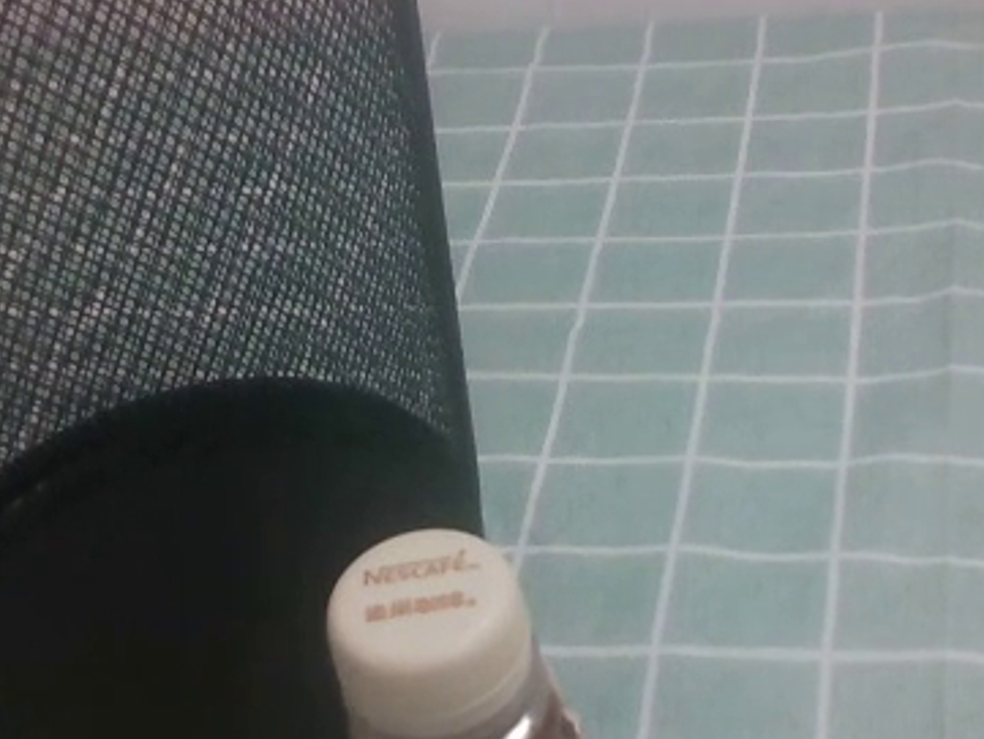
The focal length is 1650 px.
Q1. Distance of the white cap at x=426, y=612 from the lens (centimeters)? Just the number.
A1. 30.8

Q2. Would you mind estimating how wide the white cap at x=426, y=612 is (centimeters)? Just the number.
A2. 3.7

